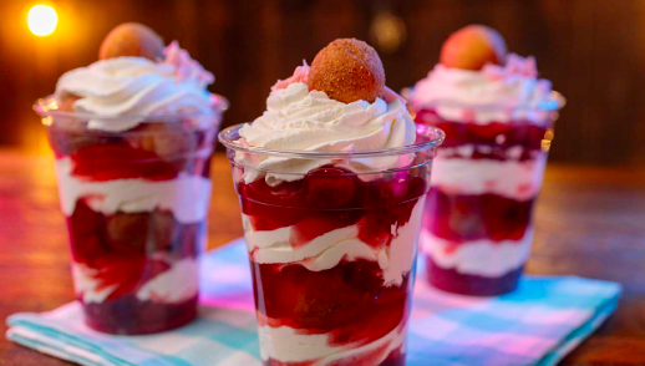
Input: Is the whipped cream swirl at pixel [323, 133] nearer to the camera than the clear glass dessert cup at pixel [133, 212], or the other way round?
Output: The whipped cream swirl.
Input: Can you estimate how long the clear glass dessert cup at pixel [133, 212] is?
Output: 11.1 centimetres.
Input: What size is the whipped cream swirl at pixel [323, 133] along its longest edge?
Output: 7.5 centimetres.
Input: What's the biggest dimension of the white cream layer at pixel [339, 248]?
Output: 7.1 centimetres.
